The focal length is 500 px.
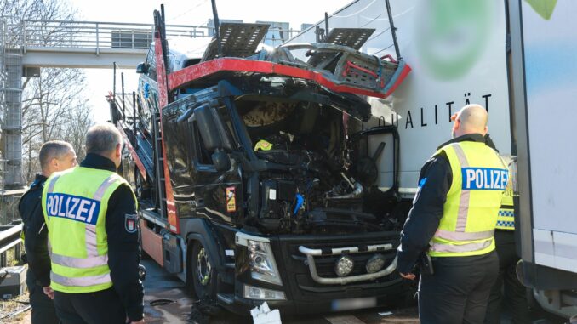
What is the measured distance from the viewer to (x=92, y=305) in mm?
2621

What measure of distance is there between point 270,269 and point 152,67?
14.4 ft

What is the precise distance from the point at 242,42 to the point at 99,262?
3.71 meters

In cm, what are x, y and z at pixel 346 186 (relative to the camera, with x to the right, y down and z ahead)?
(63, 27, 547)

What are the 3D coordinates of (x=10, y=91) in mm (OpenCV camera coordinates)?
(-11174, -2841, 20219)

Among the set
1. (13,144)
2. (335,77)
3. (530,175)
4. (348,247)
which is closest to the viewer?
(530,175)

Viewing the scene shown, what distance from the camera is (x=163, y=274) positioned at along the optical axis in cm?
768

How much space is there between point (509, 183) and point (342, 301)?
1.74 m

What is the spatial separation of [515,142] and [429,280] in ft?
2.97

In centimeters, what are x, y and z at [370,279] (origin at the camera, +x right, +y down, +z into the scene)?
(75, 107, 458)

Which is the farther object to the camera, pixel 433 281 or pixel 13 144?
pixel 13 144

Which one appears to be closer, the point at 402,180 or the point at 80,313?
the point at 80,313

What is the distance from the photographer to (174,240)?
613 cm

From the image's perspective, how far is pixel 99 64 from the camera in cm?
2177

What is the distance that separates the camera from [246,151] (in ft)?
15.6

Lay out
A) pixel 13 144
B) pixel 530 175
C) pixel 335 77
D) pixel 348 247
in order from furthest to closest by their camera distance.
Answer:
pixel 13 144
pixel 335 77
pixel 348 247
pixel 530 175

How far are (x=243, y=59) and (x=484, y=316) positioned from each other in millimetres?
3037

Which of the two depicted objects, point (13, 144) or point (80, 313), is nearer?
point (80, 313)

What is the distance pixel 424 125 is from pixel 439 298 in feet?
9.44

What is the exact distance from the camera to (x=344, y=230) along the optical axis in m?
4.76

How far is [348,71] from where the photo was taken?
561 cm

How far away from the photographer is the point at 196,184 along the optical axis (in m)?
5.41

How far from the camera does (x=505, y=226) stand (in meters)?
4.09
